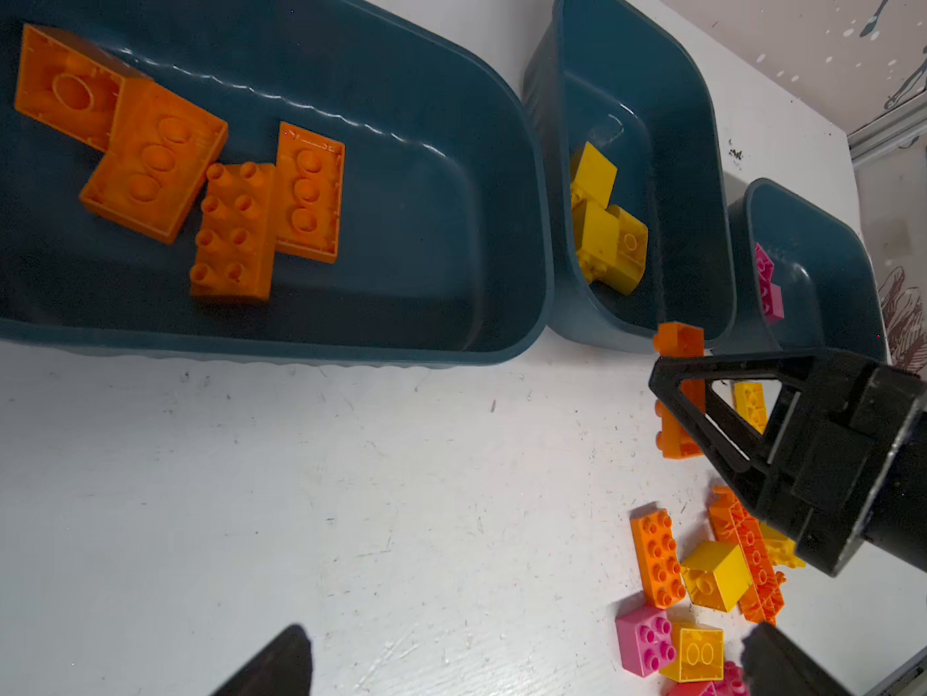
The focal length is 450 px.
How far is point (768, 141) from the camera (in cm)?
56.7
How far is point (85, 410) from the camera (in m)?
0.186
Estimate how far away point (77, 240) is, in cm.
19.1
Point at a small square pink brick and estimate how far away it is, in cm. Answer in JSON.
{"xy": [646, 649], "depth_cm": 29.9}
